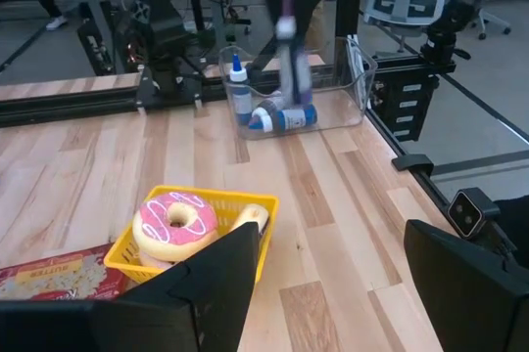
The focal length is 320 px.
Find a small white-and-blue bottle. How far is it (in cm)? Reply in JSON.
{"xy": [238, 76], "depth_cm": 52.0}
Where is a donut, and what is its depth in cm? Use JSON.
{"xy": [174, 220], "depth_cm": 34.0}
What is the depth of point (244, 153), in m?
0.526
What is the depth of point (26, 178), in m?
0.478
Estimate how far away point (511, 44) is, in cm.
340.4
